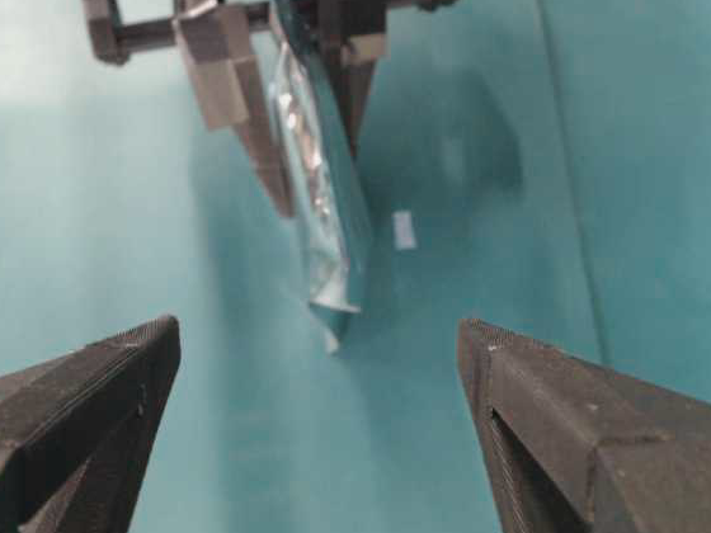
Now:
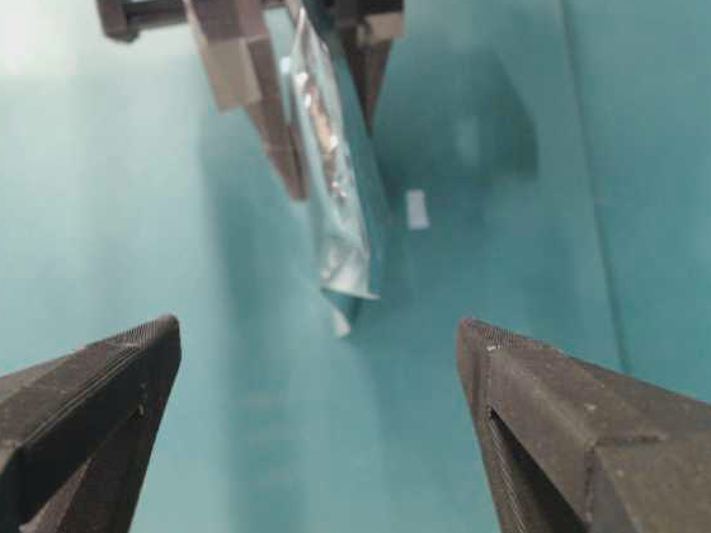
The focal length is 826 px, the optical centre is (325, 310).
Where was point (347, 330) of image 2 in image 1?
[336, 347]
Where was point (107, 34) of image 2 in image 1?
[97, 57]
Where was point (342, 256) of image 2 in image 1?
[327, 272]
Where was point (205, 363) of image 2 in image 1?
[197, 380]
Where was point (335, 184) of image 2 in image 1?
[319, 201]
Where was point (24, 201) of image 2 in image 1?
[20, 223]
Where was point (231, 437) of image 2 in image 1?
[224, 452]
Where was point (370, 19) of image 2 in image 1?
[354, 40]
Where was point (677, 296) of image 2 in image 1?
[659, 309]
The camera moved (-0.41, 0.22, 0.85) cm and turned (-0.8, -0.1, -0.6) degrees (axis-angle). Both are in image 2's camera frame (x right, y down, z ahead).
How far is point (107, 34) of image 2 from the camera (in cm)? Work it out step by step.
Match in image 1: (97, 57)
Lens distortion: small
Without the rotation = (97, 57) rotated by (0.8, 0.1, 0.6) degrees = (100, 42)
Shift in y = 42 - 34 = 8 px, too small to triangulate
Depth ≈ 33.6 cm
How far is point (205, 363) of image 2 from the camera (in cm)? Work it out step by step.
Match in image 1: (197, 380)
Lens distortion: small
Without the rotation = (197, 380) rotated by (0.8, 0.1, 0.6) degrees = (198, 367)
Shift in x = 198 - 205 = -7 px, too small to triangulate
Depth ≈ 38.8 cm
